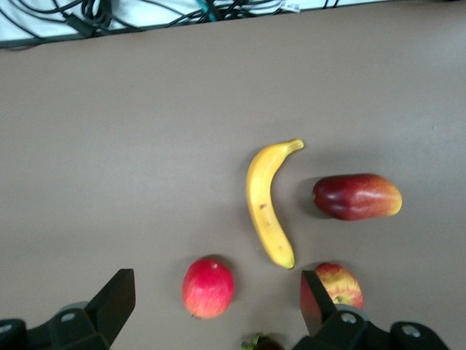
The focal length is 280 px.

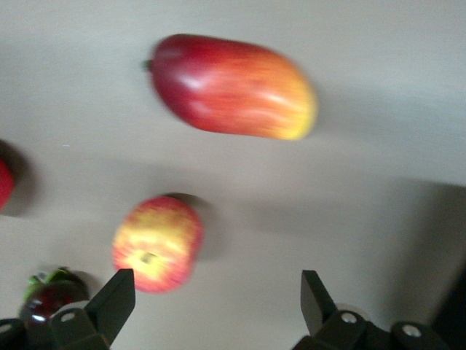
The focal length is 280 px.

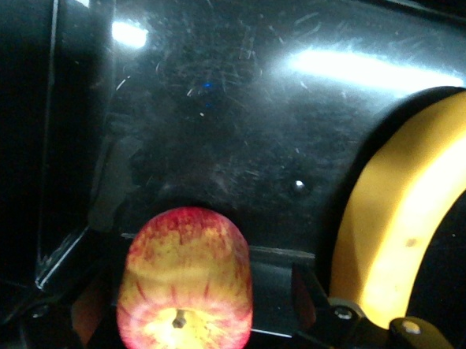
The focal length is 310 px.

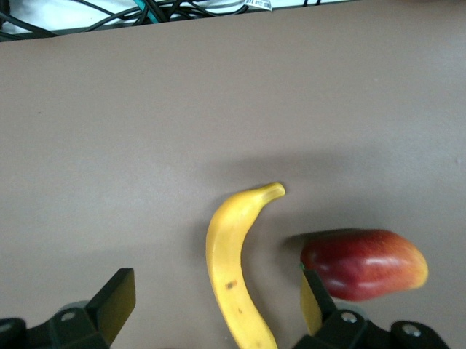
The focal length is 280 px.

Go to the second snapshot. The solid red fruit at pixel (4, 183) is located 8.6 in from the end effector's fingertips.
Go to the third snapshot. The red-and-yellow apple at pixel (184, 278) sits 1.7 in from the gripper's fingertips.
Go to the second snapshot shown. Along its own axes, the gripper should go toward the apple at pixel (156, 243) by 1.9 in to the left and 0.4 in up.
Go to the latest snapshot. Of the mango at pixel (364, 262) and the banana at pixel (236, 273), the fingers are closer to the banana.
